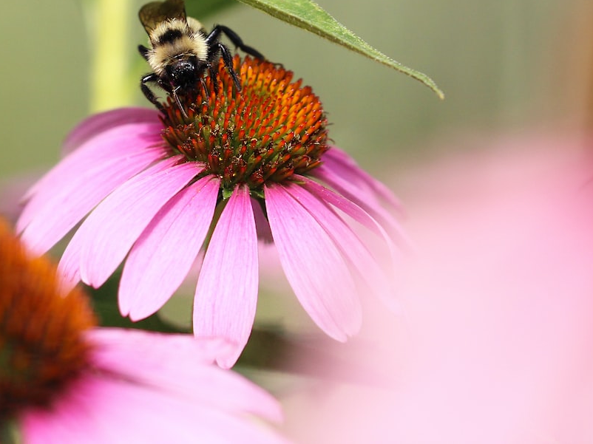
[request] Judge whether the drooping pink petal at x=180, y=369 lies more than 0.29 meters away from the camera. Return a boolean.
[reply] False
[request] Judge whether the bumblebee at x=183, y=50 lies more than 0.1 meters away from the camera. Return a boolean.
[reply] True
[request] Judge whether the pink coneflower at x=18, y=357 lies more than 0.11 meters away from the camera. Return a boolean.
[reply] True
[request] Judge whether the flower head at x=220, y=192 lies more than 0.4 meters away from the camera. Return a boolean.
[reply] False
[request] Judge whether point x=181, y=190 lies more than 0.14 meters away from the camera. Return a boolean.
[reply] True
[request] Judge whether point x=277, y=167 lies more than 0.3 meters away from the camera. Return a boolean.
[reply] False
